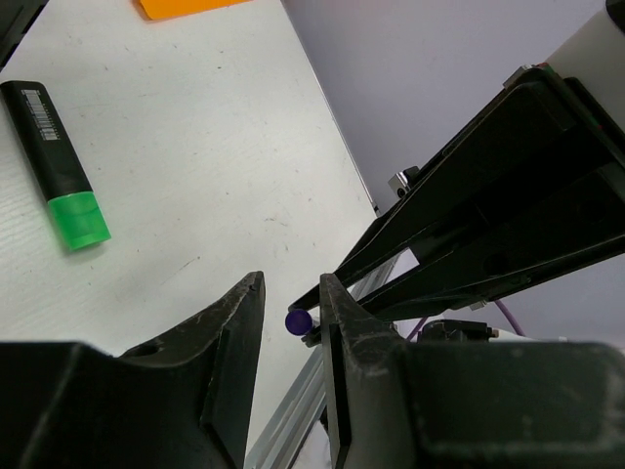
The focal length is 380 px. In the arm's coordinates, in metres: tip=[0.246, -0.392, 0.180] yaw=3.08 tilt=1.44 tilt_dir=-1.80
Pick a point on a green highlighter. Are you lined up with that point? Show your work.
Green highlighter: at (65, 188)
Going straight down, the gripper lands at: (90, 334)
Gap right in the image ≈ -0.045 m
Gap up in the image ≈ 0.077 m
Image right, in the arm's axes = (cos(yaw), sin(yaw)) = (cos(3.08), sin(3.08)) = (-0.998, 0.062)
Image up, in the arm's axes = (-sin(yaw), cos(yaw)) = (-0.062, -0.998)
Move = gap right × image right + gap up × image up = -0.045 × (-0.998, 0.062) + 0.077 × (-0.062, -0.998) = (0.040, -0.080) m
Goal = tip + move = (0.246, -0.392) + (0.040, -0.080) = (0.286, -0.472) m
Length of the move = √(0.040² + (-0.080)²) = 0.089 m
Lined up (within 0.02 m)? 0.089 ≥ 0.02, so no
